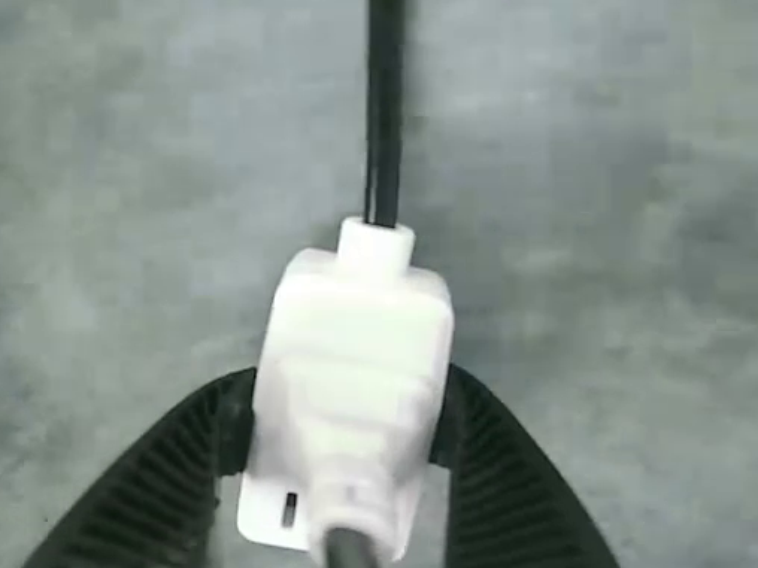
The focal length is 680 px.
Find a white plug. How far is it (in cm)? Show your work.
Location: (355, 351)
Endpoints: (257, 375), (438, 409)
Span in pixels = √((438 - 257)² + (409 - 375)²) = 184 px
Physical span ≈ 3.2 cm
Depth = focal length · physical span / span in pixels = 680 · 3.2 / 184 = 11.8 cm
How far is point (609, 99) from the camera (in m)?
0.119
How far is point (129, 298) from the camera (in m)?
0.136
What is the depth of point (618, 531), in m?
0.142
